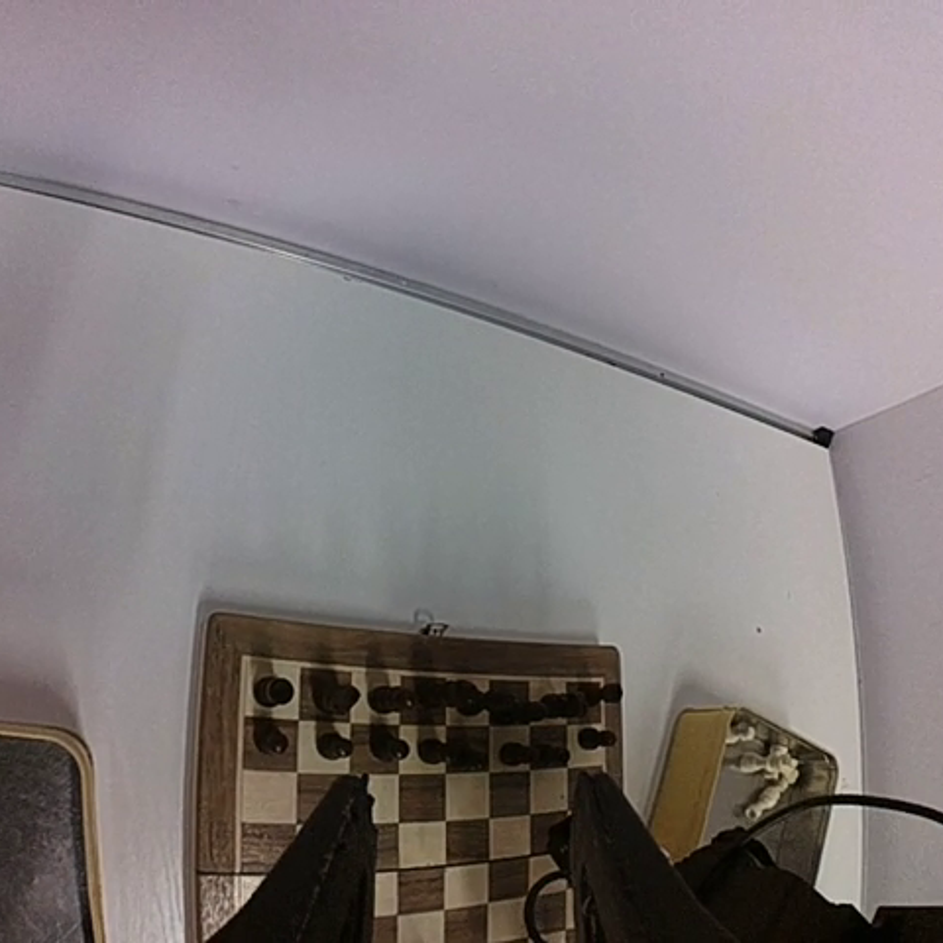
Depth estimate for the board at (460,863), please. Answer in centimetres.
The board at (460,863) sits about 35.6 centimeters away.

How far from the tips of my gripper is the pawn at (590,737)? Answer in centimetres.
Distance is 36.6 centimeters.

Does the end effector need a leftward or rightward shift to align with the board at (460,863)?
It's left for the board at (460,863).

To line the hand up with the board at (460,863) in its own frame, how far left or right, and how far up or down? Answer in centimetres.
The gripper should go 1.1 centimeters left and 28.6 centimeters down.

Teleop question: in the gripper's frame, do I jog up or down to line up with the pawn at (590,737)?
In the gripper's own frame, pointing straight at the pawn at (590,737) requires the gripper to move down.

